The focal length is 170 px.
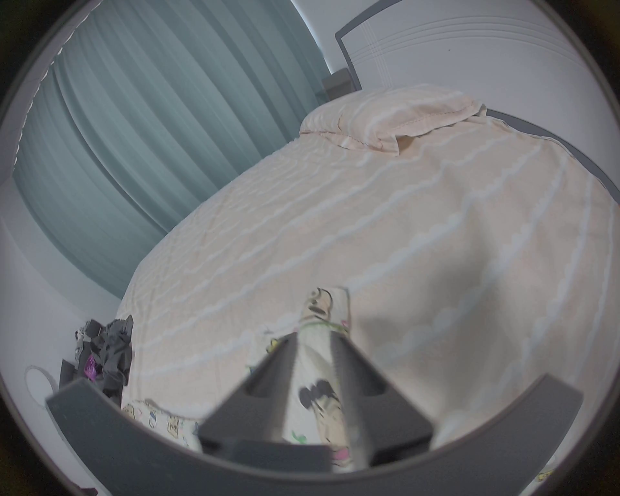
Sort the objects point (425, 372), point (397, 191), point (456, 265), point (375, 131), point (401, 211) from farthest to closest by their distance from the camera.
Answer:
1. point (375, 131)
2. point (397, 191)
3. point (401, 211)
4. point (456, 265)
5. point (425, 372)

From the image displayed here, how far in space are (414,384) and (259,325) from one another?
171 millimetres

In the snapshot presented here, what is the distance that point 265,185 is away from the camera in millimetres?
490

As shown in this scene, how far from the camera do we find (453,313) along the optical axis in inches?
4.16

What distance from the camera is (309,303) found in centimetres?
14.5

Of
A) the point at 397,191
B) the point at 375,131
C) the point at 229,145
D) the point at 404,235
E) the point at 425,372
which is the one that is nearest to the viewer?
the point at 425,372

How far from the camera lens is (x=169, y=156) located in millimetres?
848

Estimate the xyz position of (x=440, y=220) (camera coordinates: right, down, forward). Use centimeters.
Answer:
(15.1, -3.2, 16.1)

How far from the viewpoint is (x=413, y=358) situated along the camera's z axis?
103 mm

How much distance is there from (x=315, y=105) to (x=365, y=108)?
1012 millimetres

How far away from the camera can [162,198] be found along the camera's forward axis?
1.007m

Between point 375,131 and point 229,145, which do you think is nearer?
point 375,131

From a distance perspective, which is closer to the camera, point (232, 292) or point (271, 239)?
point (232, 292)

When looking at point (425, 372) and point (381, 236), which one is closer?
point (425, 372)

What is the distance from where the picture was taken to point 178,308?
297mm

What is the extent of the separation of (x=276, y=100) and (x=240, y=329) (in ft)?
4.283

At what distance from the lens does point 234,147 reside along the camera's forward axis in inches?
38.63

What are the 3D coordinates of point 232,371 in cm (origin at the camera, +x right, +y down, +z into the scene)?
(-9.2, 14.7, 16.2)

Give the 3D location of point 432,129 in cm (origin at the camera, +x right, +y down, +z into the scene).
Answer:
(28.7, -27.8, 28.4)

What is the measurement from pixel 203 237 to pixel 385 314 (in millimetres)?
526

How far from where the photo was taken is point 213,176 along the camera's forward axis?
105.7 cm

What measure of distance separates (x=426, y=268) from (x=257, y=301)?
20.3 centimetres

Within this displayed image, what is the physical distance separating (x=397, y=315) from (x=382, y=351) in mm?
33
